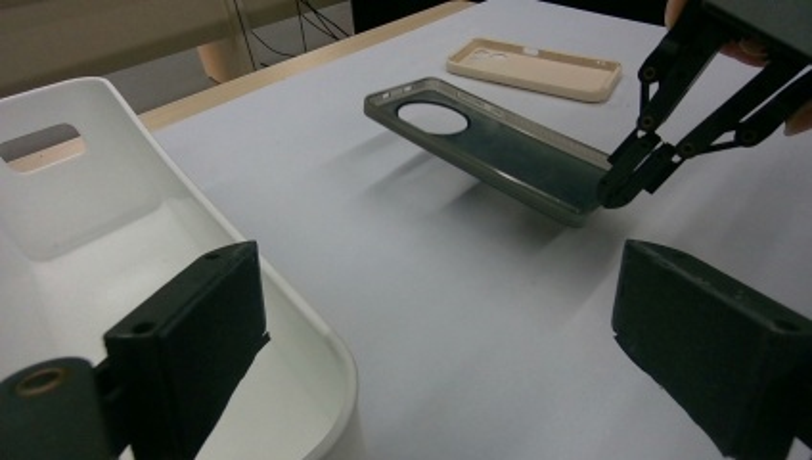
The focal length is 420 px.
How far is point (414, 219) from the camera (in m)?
0.28
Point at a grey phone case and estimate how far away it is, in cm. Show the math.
Location: (496, 152)
Opposite edges: (373, 94), (597, 194)
Size in the image = √((597 - 373)² + (194 - 94)²) = 245 px
Physical size ≈ 15.3 cm
Distance = focal length × physical size / size in the image = 420 × 15.3 / 245 = 26.2 cm
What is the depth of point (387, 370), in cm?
19.8
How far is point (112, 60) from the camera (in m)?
1.38
